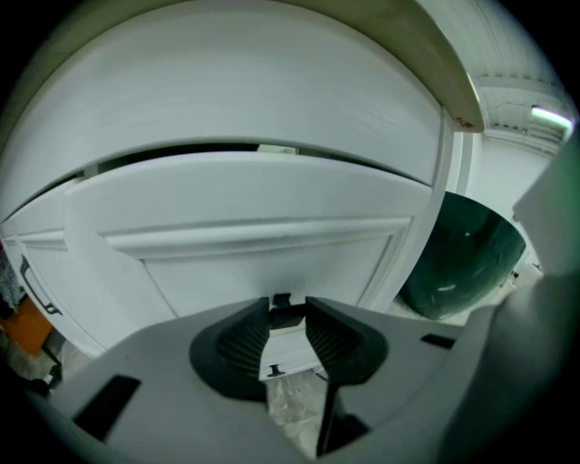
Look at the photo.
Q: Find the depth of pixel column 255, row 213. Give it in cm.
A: roughly 6.9 cm
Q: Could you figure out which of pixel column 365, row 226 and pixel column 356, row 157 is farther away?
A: pixel column 365, row 226
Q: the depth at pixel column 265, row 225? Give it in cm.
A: roughly 7.4 cm
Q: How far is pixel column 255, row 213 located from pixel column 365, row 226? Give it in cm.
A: roughly 8.0 cm
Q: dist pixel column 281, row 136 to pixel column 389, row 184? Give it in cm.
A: roughly 8.1 cm
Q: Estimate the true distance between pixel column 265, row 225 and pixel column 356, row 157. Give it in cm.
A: roughly 6.5 cm
